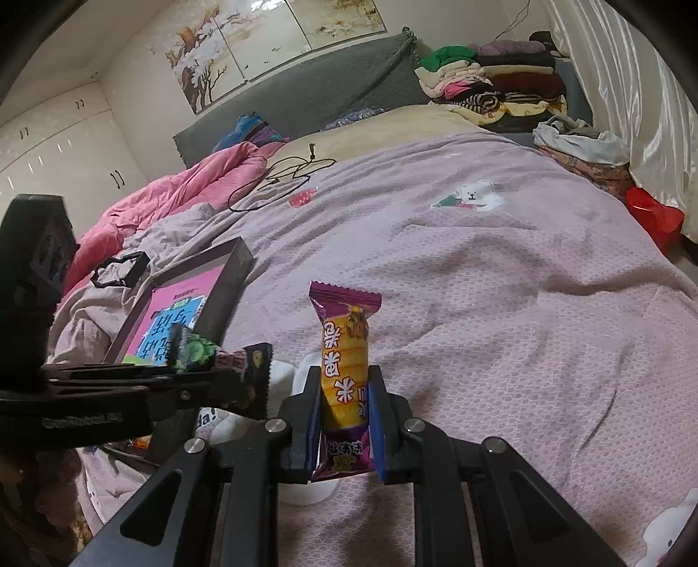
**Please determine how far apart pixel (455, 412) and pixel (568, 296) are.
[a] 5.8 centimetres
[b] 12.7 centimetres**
[b]

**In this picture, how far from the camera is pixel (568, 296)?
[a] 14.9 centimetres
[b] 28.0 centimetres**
[a]

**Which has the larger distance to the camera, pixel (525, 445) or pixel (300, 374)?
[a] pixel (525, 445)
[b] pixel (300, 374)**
[b]

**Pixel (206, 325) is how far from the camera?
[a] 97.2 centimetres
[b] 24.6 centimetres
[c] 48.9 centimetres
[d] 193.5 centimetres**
[b]

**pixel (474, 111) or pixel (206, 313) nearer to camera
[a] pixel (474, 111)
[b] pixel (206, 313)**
[b]

